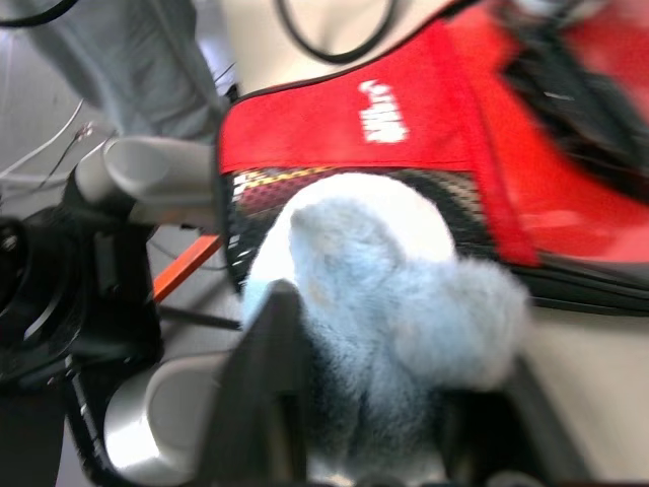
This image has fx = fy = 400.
### Is the separation between the surface at <406, 411> and the camera under 0.043 meters? True or false?
False

### Depth to the surface at <325, 454>, please. I need it in m.
0.075 meters

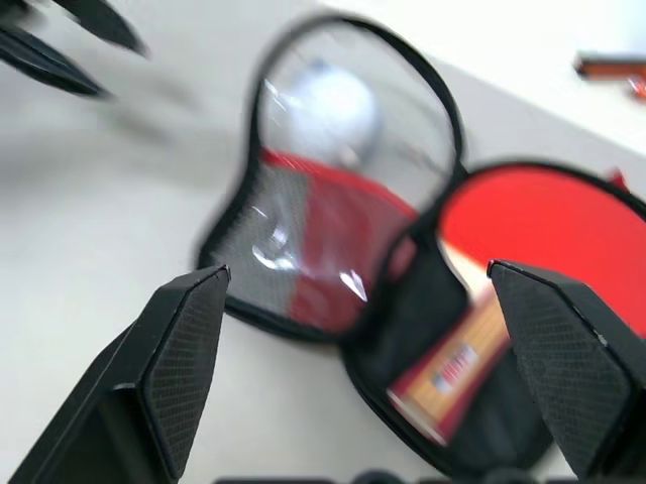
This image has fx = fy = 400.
### Is the separation between the surface at <589, 373> and the camera under 0.047 meters? True or false?
False

### Depth to the surface at <345, 312>, please. I need it in m.
0.236 meters

